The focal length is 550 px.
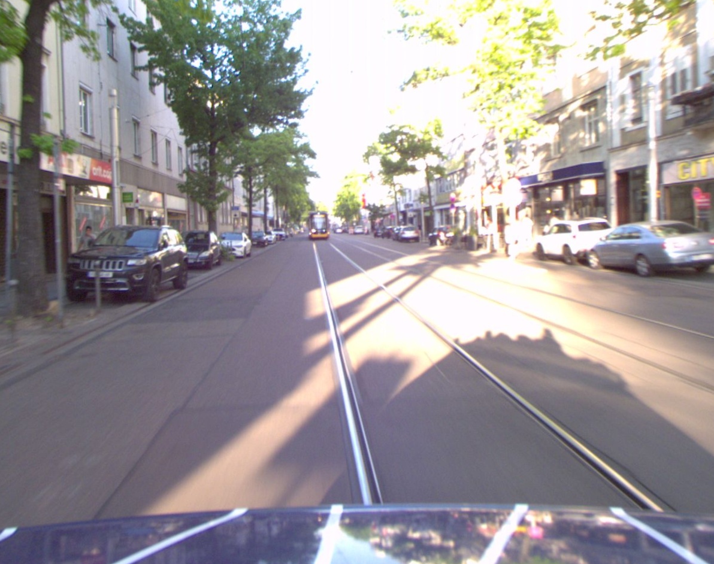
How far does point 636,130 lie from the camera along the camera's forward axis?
23.3 m

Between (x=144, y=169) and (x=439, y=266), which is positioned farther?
(x=144, y=169)

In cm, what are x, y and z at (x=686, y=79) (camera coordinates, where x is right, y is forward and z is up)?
(1217, 2011, 756)

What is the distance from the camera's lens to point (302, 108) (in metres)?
25.5

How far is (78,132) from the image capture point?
67.0 ft

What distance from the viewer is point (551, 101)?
30.9m

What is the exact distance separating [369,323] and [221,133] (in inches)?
722

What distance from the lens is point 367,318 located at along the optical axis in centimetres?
983

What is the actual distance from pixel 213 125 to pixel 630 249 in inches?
743

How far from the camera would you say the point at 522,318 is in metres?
9.46

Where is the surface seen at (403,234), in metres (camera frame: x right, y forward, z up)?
(4.05, 49.31, 4.44)

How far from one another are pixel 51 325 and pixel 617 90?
969 inches

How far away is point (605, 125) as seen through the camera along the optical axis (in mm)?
25476

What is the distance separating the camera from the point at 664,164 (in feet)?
69.0

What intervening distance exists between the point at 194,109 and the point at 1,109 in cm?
1079

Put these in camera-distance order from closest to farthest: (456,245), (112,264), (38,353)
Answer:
1. (38,353)
2. (112,264)
3. (456,245)

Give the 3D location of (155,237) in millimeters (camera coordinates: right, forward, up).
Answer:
(-5068, 13393, 1141)

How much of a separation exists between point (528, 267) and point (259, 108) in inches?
535

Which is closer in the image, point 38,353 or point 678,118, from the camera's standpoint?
point 38,353

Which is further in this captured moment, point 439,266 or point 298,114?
point 298,114

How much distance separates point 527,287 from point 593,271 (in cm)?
536

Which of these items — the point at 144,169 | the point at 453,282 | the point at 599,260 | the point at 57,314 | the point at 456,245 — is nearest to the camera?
the point at 57,314

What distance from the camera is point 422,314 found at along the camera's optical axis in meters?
10.2
